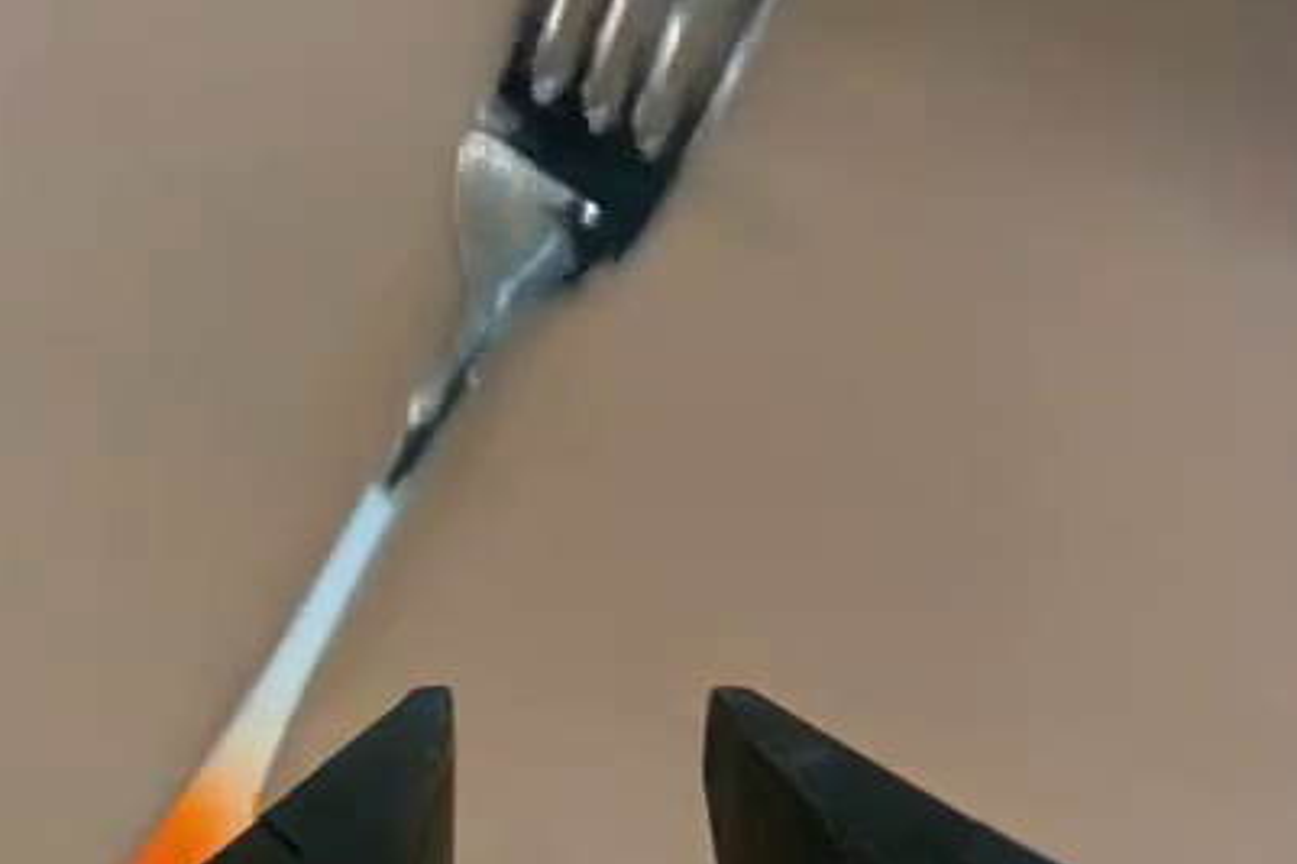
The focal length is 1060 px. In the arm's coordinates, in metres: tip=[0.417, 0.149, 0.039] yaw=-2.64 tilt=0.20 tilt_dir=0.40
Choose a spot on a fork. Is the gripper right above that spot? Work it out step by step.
Fork: at (415, 412)
Going straight down, the gripper lands at: (645, 592)
Error right in the picture ≈ -0.034 m
Error up in the picture ≈ 0.025 m
Picture right, in the arm's axes = (cos(yaw), sin(yaw)) = (cos(-2.64), sin(-2.64)) = (-0.877, -0.481)
Picture up, in the arm's axes = (-sin(yaw), cos(yaw)) = (0.481, -0.877)
Move = error right × picture right + error up × picture up = -0.034 × (-0.877, -0.481) + 0.025 × (0.481, -0.877) = (0.042, -0.006) m
New position = tip + move = (0.417, 0.149) + (0.042, -0.006) = (0.459, 0.143) m
Distance to move = √(0.042² + (-0.006)²) = 0.042 m
Lined up (within 0.02 m)? 0.042 ≥ 0.02, so no
